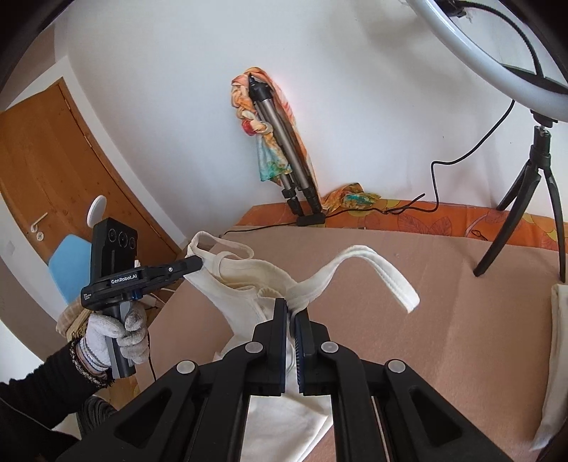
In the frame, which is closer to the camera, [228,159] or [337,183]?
[337,183]

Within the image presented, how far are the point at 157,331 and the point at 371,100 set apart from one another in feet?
2.166

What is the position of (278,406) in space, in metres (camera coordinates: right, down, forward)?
(-0.012, 0.188, 0.213)

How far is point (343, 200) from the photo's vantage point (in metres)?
0.440

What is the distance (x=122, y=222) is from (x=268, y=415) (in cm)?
158.0

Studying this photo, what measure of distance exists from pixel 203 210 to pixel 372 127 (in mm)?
887

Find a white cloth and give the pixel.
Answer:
[557,337]

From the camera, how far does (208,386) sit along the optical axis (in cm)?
6.2

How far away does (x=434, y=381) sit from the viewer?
0.159 m

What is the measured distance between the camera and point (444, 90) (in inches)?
7.30

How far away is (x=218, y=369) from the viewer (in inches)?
2.65

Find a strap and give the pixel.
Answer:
(380, 268)

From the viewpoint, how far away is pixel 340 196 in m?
0.441

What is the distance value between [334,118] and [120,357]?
49.5 centimetres

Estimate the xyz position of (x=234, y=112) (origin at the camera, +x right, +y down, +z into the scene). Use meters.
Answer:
(-0.126, -0.318, 0.433)

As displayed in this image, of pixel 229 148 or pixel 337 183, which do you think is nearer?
pixel 337 183

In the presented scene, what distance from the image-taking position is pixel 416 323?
0.217 metres

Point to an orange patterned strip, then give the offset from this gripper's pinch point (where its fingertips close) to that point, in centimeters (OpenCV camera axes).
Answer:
(443, 216), offset (26.1, -9.0, 17.4)

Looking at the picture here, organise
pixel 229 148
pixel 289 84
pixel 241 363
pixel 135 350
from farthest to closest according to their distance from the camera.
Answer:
pixel 229 148
pixel 289 84
pixel 135 350
pixel 241 363

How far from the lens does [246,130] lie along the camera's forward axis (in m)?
0.352
